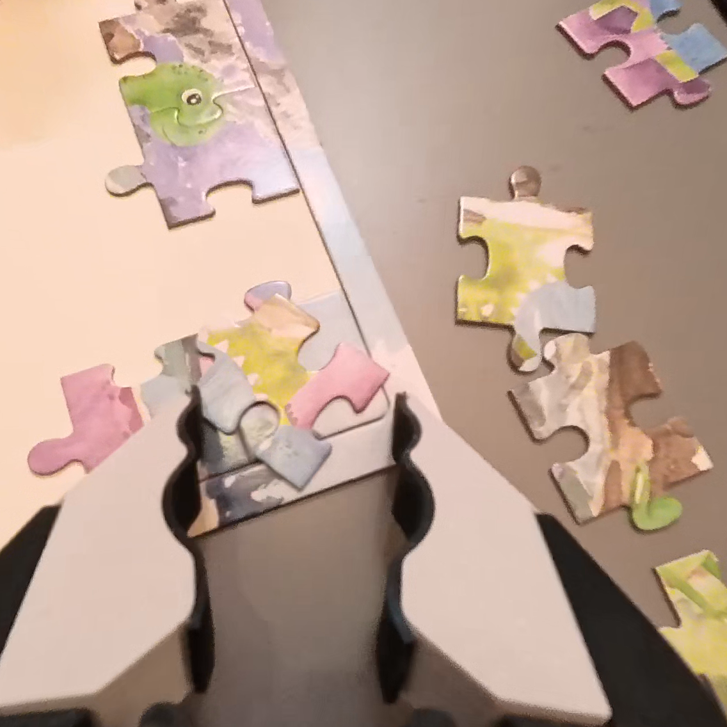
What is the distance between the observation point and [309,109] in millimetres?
202

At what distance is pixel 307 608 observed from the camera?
0.449 ft

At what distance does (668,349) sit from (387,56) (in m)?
0.145

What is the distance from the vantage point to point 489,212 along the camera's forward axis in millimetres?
195

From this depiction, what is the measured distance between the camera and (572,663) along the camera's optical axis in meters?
0.065

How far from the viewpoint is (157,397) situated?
0.503ft

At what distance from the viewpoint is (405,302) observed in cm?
17.8

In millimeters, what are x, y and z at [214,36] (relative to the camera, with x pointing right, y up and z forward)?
(-59, 119, 208)

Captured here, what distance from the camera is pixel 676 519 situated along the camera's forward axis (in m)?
0.162

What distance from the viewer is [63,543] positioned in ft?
0.245

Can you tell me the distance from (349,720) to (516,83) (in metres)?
0.224

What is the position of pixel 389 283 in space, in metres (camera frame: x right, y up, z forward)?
(0.007, 0.024, 0.180)

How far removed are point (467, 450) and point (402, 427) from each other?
0.020 metres

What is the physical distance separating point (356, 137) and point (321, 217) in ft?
0.116
